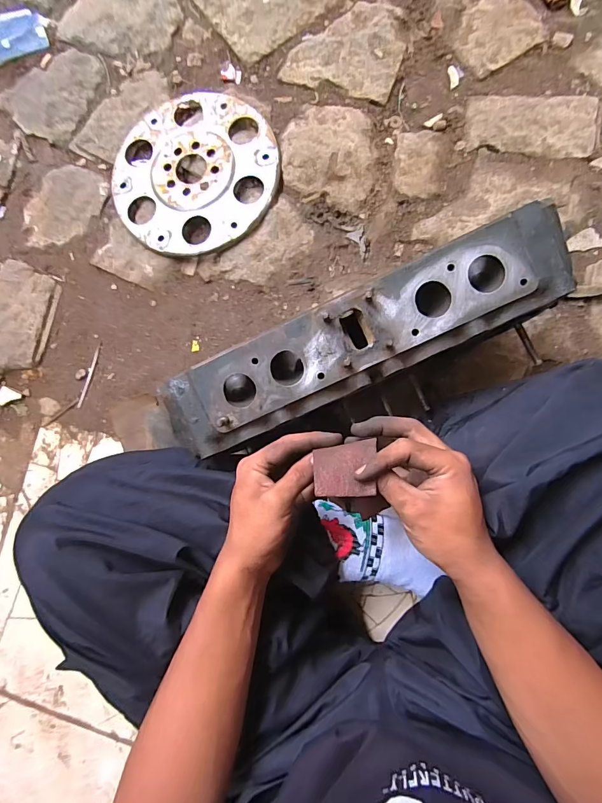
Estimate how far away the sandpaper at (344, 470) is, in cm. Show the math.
Opposite edges: (312, 453), (376, 453)
Real size: about 5.5 cm
Apparent size = 376 - 312 = 64 px
Focal length: about 390 px
Depth = focal length * real size / apparent size = 390 * 5.5 / 64 = 33.5 cm
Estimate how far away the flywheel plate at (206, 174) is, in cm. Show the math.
Opposite edges: (110, 177), (281, 177)
Real size: about 26.5 cm
Apparent size = 281 - 110 = 171 px
Depth = focal length * real size / apparent size = 390 * 26.5 / 171 = 60.4 cm
